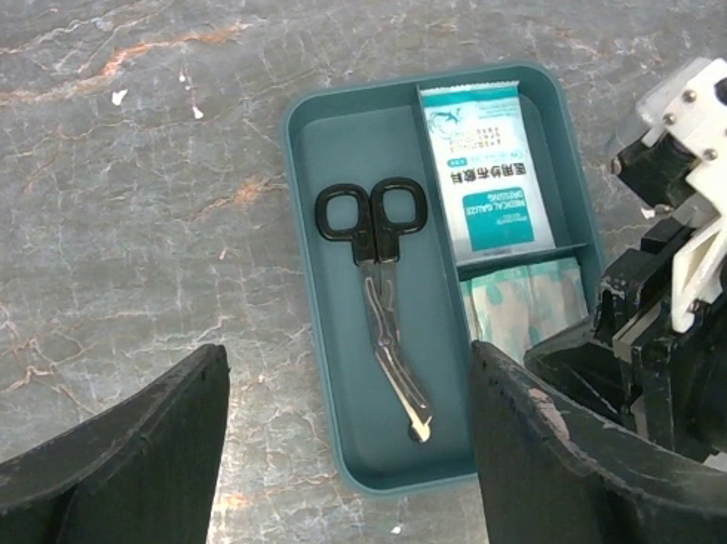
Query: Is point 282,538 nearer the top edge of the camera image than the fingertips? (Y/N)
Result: N
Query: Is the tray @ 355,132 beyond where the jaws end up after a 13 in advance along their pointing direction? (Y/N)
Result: N
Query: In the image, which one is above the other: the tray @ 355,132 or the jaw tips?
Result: the tray @ 355,132
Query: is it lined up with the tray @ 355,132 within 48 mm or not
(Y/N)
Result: N
